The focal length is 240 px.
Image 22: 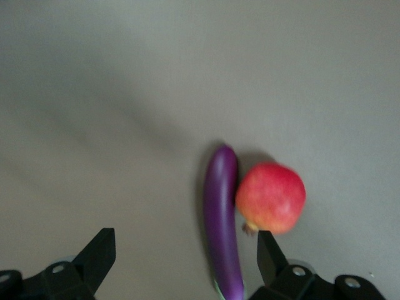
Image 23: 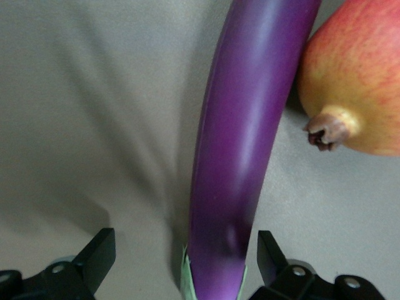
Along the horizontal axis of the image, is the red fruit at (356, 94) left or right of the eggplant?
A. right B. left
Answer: A.
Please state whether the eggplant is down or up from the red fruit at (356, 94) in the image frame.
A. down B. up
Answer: A.
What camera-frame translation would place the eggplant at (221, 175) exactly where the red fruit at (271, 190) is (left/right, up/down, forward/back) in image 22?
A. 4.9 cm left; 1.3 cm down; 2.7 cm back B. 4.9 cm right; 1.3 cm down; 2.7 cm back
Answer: B.
